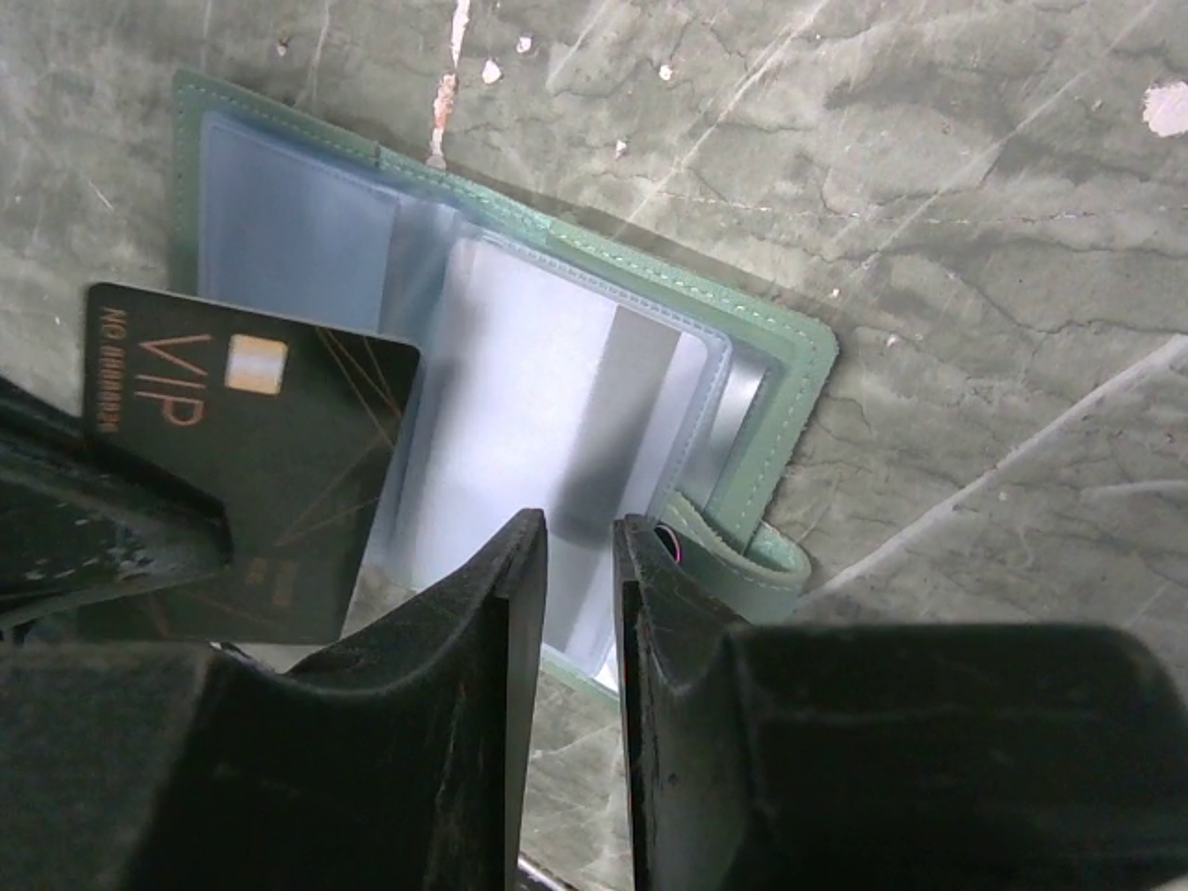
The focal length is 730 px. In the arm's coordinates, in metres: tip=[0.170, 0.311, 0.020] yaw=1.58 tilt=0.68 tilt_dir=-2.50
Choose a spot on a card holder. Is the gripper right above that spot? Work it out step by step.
Card holder: at (763, 355)
Spot straight below the gripper: (610, 506)
Error right in the image ~ 0.029 m
Error up in the image ~ 0.036 m
Image right, in the arm's axes = (cos(yaw), sin(yaw)) = (cos(1.58), sin(1.58)) = (-0.009, 1.000)
Image up, in the arm's axes = (-sin(yaw), cos(yaw)) = (-1.000, -0.009)
Move = error right * image right + error up * image up = 0.029 * (-0.009, 1.000) + 0.036 * (-1.000, -0.009) = (-0.036, 0.029) m
Goal = tip + move = (0.170, 0.311) + (-0.036, 0.029) = (0.134, 0.340) m
Distance to move = sqrt((-0.036)**2 + 0.029**2) = 0.046 m
Lined up (within 0.02 m)? 0.046 >= 0.02, so no
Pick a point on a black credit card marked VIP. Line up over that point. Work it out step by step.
Black credit card marked VIP: at (251, 446)
Spot straight below the gripper: (610, 506)
Error right in the image ~ -0.056 m
Error up in the image ~ 0.020 m
Image right, in the arm's axes = (cos(yaw), sin(yaw)) = (cos(1.58), sin(1.58)) = (-0.009, 1.000)
Image up, in the arm's axes = (-sin(yaw), cos(yaw)) = (-1.000, -0.009)
Move = error right * image right + error up * image up = -0.056 * (-0.009, 1.000) + 0.020 * (-1.000, -0.009) = (-0.019, -0.056) m
Goal = tip + move = (0.170, 0.311) + (-0.019, -0.056) = (0.151, 0.255) m
Distance to move = sqrt((-0.019)**2 + (-0.056)**2) = 0.059 m
Lined up already (within 0.02 m)? 0.059 >= 0.02, so no
